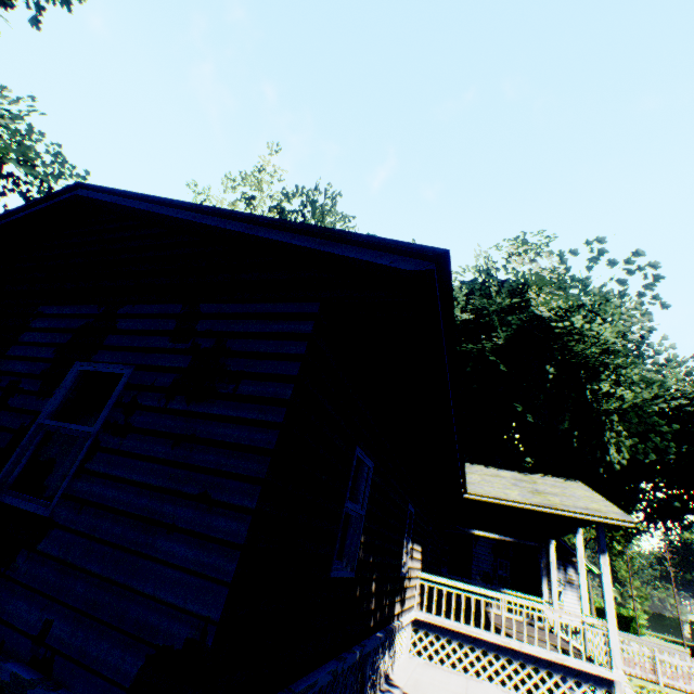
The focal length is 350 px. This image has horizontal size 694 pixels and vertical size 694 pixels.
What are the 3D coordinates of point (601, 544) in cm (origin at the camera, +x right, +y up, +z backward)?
(704, -548, -961)

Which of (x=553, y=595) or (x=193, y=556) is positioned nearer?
(x=193, y=556)

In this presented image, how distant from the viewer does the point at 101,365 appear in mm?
4148

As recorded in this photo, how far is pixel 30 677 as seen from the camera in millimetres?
2441

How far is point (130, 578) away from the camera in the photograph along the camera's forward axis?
2.69m

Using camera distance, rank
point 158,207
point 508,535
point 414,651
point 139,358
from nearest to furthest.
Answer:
1. point 139,358
2. point 158,207
3. point 414,651
4. point 508,535

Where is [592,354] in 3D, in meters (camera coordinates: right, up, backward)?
(11.48, -0.33, -16.22)

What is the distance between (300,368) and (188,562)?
1.76 meters

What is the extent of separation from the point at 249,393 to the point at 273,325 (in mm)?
777

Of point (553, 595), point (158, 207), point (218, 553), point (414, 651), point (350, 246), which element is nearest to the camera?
point (218, 553)

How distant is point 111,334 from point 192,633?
140 inches

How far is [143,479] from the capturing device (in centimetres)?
313

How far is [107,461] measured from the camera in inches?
133

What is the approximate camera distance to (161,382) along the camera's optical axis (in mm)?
3727

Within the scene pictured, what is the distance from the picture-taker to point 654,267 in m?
18.6

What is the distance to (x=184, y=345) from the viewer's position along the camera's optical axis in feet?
12.9

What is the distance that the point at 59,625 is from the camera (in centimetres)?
266

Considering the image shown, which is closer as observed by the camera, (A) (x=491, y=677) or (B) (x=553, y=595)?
(A) (x=491, y=677)

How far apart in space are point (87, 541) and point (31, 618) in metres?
0.60

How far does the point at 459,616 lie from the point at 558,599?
19.5 metres

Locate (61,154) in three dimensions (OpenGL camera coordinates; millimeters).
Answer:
(-19106, 12870, -23203)

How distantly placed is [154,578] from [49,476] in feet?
34.8
